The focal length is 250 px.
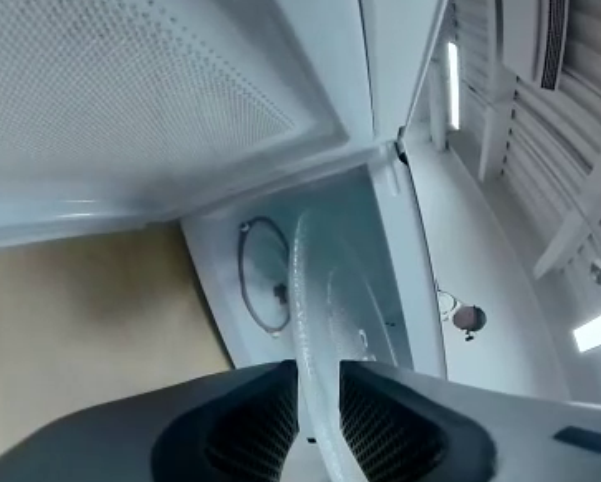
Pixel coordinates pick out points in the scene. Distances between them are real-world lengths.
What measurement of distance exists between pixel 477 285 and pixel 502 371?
3.331 ft

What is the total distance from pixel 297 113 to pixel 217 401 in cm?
12.5

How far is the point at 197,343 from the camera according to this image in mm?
271

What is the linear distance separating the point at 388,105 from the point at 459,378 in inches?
117.63

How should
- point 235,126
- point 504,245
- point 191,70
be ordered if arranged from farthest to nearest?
point 504,245 > point 235,126 > point 191,70

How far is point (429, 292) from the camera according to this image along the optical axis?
0.20 metres

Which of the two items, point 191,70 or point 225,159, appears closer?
point 191,70

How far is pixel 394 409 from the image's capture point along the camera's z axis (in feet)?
0.23

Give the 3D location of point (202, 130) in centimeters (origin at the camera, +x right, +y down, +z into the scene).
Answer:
(-4.6, -5.2, 10.9)

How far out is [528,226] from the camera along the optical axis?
8.151 feet

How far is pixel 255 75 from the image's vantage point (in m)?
0.08

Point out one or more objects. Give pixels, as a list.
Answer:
- plate [318,348]

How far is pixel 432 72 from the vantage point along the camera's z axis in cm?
299.2

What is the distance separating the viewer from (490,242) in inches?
105.06

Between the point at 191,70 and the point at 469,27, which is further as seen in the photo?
the point at 469,27

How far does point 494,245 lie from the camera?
103.46 inches

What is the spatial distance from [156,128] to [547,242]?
11.969ft

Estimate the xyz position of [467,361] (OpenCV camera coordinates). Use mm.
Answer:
(1749, 1299, 2167)
